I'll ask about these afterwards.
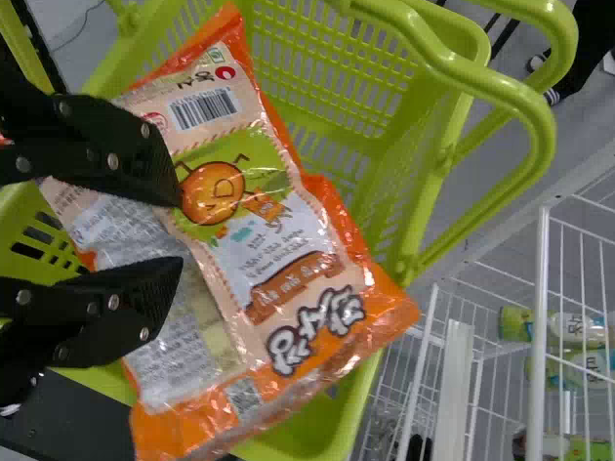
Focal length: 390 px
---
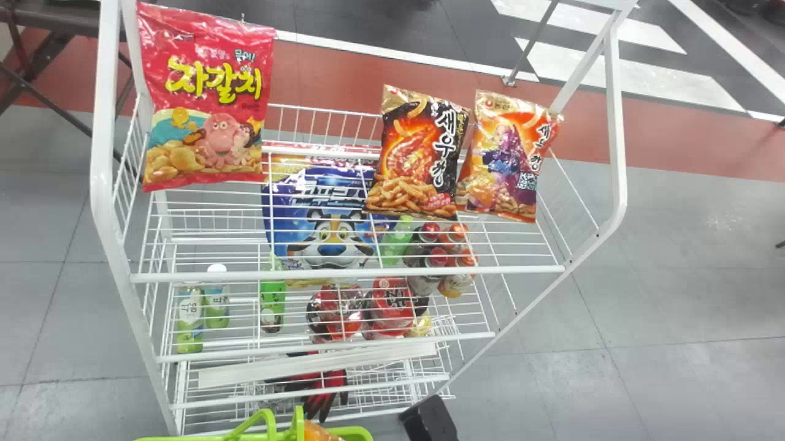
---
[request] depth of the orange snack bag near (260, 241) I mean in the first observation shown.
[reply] approx. 0.200m
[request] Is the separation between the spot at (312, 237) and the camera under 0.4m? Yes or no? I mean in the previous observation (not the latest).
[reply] yes
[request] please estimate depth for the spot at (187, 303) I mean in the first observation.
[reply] approx. 0.200m
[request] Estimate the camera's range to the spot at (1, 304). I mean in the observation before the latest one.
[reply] approx. 0.091m
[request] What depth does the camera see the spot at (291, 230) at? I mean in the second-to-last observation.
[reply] approx. 0.203m
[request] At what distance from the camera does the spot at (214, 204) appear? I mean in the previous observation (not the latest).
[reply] approx. 0.202m
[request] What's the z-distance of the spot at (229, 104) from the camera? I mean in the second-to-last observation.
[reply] approx. 0.211m
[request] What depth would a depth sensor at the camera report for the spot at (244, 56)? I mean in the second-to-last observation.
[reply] approx. 0.228m
